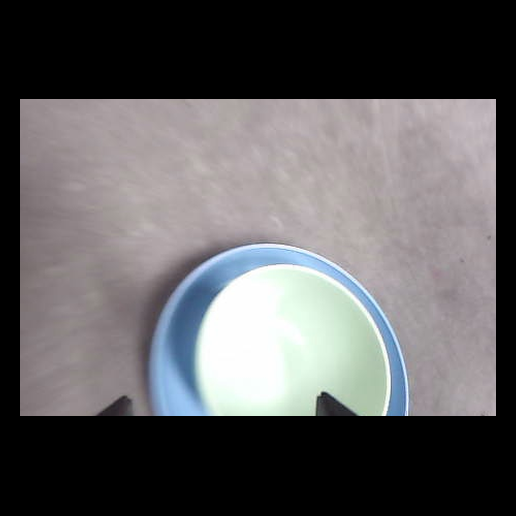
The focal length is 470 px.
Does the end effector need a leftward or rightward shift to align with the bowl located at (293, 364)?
That's right.
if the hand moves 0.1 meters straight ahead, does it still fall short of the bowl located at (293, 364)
Yep.
